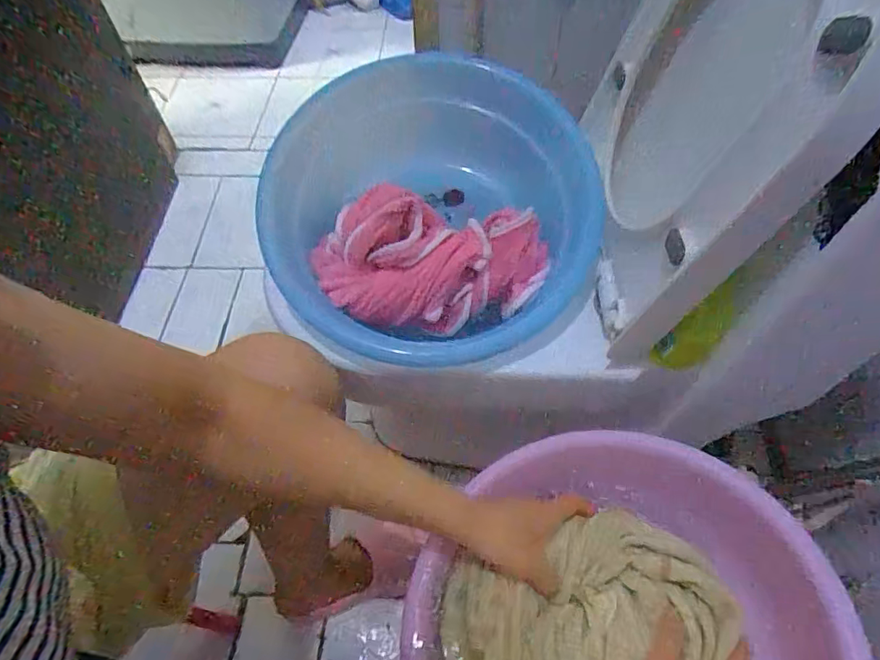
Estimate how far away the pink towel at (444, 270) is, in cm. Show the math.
Endpoints: (318, 243), (540, 287)
Actual size ≈ 25.5 cm
Size in pixels = √((540 - 318)² + (287 - 243)²) = 226 px
Focal length ≈ 520 px
Distance from the camera = focal length · actual size / size in pixels = 520 · 25.5 / 226 = 58.7 cm
